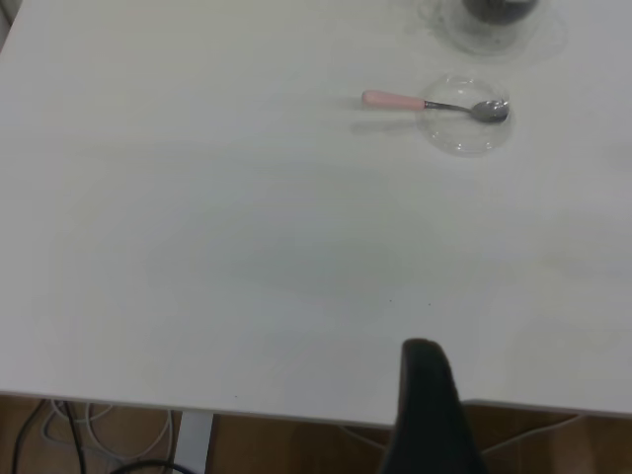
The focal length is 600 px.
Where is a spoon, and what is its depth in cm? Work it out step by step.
Position in the image: (490, 111)
Opposite edges: (363, 101), (509, 113)
Size in the image = √((509 − 363)² + (113 − 101)²) = 146 px
Actual size ≈ 13.7 cm
Depth = focal length × actual size / size in the image = 600 × 13.7 / 146 = 56.3 cm
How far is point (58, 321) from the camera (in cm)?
47.4
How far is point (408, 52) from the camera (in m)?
0.601
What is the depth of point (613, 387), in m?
0.470
